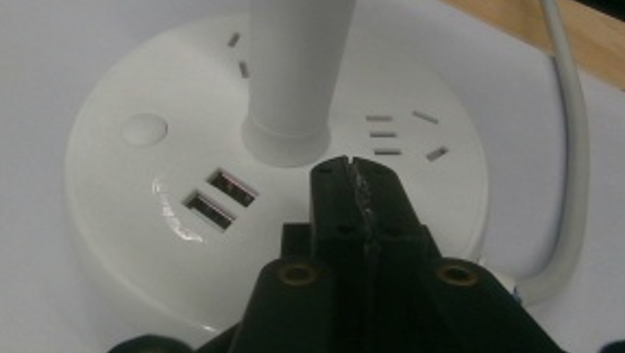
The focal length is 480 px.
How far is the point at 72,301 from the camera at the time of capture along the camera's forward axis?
12.5 centimetres

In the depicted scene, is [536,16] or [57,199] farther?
[536,16]

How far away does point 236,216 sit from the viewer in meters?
0.113

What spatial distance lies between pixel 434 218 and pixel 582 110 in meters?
0.110

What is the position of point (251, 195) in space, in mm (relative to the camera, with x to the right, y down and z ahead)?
(-15, 5, 117)

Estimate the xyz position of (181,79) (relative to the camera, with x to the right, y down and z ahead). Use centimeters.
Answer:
(-3.8, -2.8, 13.8)

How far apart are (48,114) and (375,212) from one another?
0.432ft

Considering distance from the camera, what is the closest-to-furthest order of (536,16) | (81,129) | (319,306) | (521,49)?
1. (319,306)
2. (81,129)
3. (521,49)
4. (536,16)

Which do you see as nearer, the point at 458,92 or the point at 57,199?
the point at 57,199

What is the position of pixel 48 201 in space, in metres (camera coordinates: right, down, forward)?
(-0.080, 0.008, 0.142)

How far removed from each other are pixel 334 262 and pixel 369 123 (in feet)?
0.224

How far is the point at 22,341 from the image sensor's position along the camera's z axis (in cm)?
11.8

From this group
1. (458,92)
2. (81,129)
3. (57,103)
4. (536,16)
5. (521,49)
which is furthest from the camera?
(536,16)

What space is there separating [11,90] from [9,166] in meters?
0.035

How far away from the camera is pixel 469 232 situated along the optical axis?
12.0 centimetres

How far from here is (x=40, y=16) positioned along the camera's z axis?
0.191 meters

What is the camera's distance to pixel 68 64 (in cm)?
17.7

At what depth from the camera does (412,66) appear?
157mm

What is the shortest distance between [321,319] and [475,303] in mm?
21

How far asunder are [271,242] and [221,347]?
0.147ft

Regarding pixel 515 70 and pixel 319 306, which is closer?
pixel 319 306

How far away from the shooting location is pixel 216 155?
12.3 cm

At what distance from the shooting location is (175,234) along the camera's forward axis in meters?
0.109
